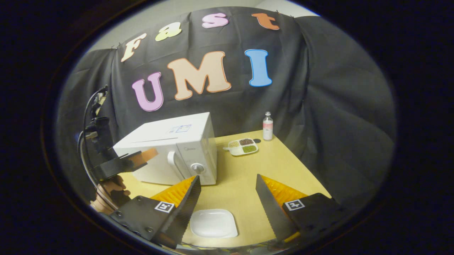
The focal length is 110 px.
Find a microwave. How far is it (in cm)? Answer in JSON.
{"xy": [180, 135], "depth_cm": 33.9}
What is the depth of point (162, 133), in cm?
37.7
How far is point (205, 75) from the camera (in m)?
0.624
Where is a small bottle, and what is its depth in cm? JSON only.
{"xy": [267, 120], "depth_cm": 61.8}
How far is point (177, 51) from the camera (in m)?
0.519
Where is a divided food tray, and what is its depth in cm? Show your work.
Position in the image: (243, 146)
Endpoints: (225, 149), (256, 144)
Size in pixels = sqrt((256 - 225)^2 + (149 - 144)^2) = 31 px
Physical size: about 18.2 cm
Depth = focal length * physical size / size in pixels = 110 * 18.2 / 31 = 64.6 cm
